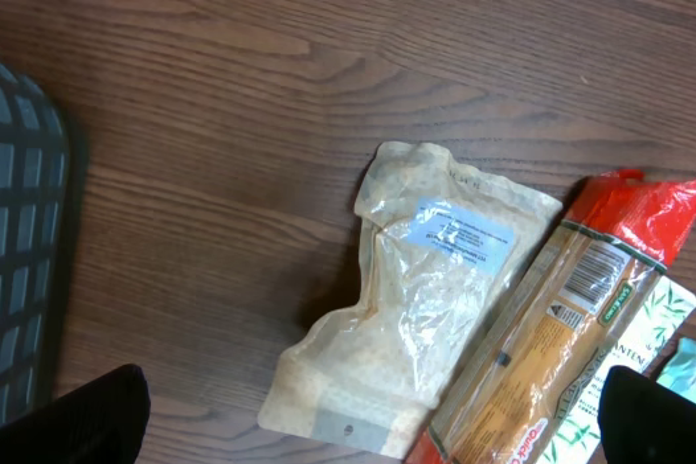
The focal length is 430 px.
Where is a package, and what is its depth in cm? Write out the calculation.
Position in the image: (454, 222)
Edges: (345, 443), (474, 168)
Span in the image = √((474 - 345)² + (443 - 168)²) = 304 px
Real span ≈ 21.8 cm
Depth = focal length · real span / span in the image = 430 · 21.8 / 304 = 30.8 cm
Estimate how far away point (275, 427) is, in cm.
27.3
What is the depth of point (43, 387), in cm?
31.9
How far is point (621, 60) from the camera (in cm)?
31.2
